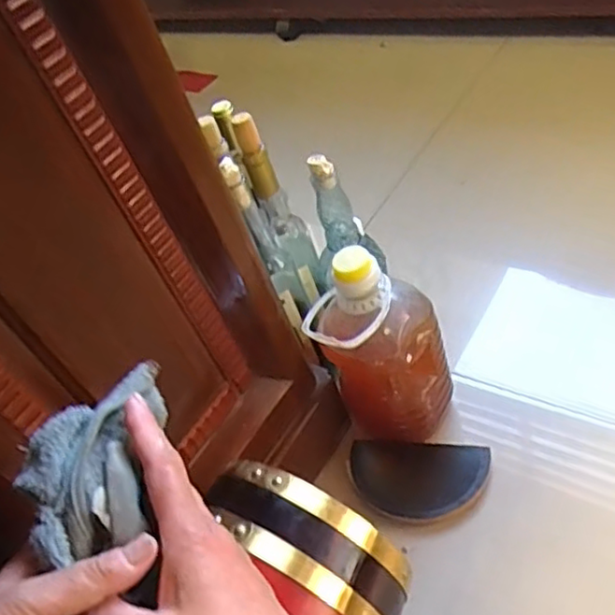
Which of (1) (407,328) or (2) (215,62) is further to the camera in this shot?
(2) (215,62)

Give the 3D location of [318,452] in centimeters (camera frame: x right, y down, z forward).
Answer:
(1.3, 17.0, 76.1)

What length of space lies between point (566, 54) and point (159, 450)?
1.198 meters

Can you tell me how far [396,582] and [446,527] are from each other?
0.208 metres

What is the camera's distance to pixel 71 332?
48.8 cm

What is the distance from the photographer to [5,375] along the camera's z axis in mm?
454

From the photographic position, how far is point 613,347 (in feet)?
2.909

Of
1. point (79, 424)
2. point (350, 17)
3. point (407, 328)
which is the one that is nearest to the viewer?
point (79, 424)

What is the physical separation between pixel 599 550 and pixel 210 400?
1.323ft

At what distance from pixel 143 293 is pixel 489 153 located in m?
0.790

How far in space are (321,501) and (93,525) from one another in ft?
0.743

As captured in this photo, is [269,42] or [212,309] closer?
[212,309]

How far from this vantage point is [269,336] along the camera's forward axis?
0.665m

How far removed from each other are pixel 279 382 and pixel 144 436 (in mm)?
350

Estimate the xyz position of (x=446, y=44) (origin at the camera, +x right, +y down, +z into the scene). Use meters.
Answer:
(0.296, -0.560, 1.384)

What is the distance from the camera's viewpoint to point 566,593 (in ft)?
2.031

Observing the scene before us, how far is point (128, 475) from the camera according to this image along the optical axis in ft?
1.133

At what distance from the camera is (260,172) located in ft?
2.278

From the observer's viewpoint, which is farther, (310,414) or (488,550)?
(310,414)

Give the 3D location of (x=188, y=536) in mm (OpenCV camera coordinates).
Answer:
(-58, 111, 316)

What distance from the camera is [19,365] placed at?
46.2 centimetres

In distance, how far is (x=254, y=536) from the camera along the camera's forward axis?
0.510m

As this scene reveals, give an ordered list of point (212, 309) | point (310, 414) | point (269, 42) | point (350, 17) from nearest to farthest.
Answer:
point (212, 309), point (310, 414), point (350, 17), point (269, 42)
